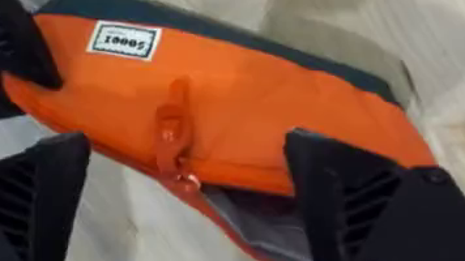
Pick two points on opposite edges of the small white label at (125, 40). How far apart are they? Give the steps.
Physical span ≈ 3.6 cm
Opposite edges: (92, 35), (157, 45)
Apparent span = √((157 − 92)² + (45 − 35)²) = 66 px
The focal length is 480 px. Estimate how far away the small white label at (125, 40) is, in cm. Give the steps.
Depth = focal length × physical span ÷ apparent span = 480 × 3.6 ÷ 66 = 26.2 cm
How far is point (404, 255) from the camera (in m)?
0.114
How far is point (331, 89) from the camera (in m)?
0.241
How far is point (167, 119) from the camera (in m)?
0.222
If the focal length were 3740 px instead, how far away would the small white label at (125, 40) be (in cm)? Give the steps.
Depth = focal length × physical span ÷ apparent span = 3740 × 3.6 ÷ 66 = 204.0 cm
